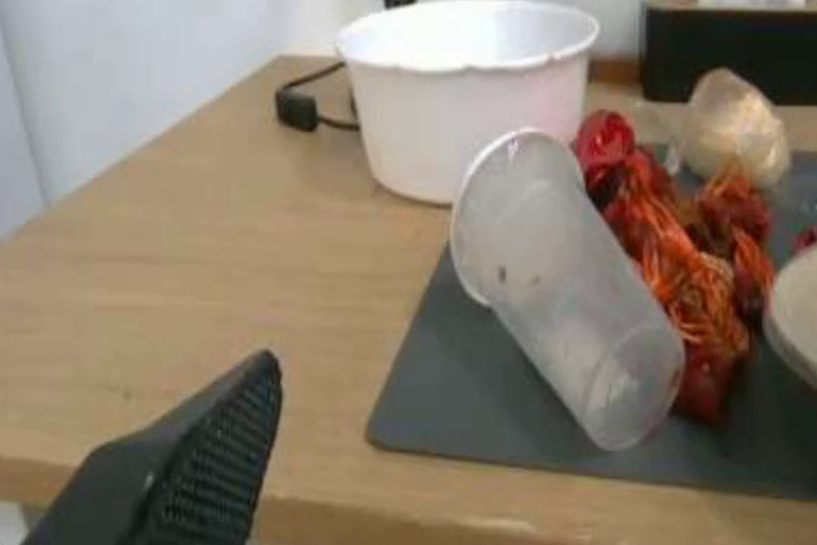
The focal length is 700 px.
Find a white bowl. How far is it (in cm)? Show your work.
Position in the image: (450, 75)
Opposite edges: (360, 122), (587, 59)
Size in the image = sqrt((587 - 360)^2 + (122 - 59)^2) = 236 px
Physical size: about 18.2 cm
Depth = focal length * physical size / size in the image = 700 * 18.2 / 236 = 54.0 cm
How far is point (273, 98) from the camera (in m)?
0.79
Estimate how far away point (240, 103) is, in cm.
78.2
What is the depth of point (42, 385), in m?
0.38
